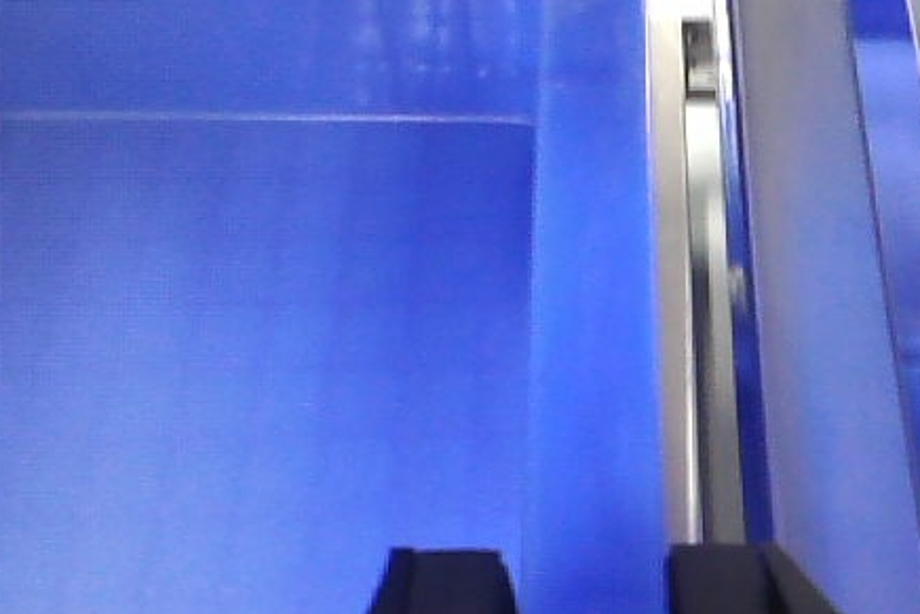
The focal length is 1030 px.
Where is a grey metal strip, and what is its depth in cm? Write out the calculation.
Pixel: (790, 285)
Edge pixels: (756, 294), (881, 276)
Size in the image = √((881 - 756)² + (294 - 276)²) = 126 px
Real size ≈ 3.5 cm
Depth = focal length · real size / size in the image = 1030 · 3.5 / 126 = 28.6 cm
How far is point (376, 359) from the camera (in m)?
0.29
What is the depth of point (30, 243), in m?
0.31
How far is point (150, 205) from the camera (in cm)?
30.7
